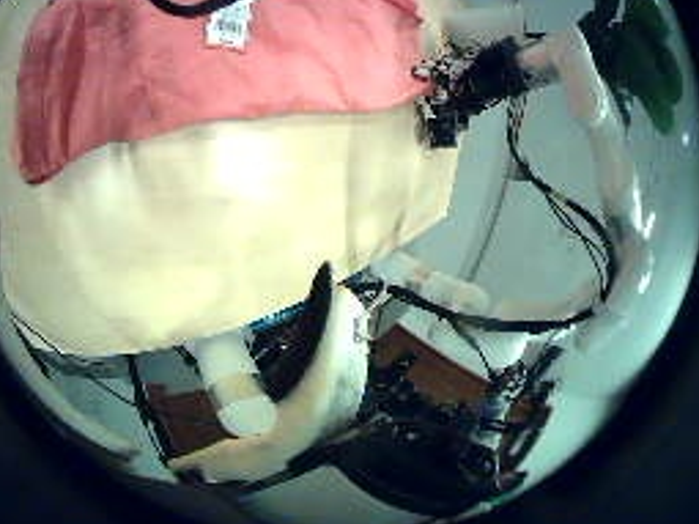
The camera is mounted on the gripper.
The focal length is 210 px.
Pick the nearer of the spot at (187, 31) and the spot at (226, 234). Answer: The spot at (187, 31)
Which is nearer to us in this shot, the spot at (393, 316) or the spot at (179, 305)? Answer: The spot at (179, 305)
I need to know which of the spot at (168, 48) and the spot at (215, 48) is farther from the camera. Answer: The spot at (215, 48)
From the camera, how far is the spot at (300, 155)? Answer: 23.7 cm
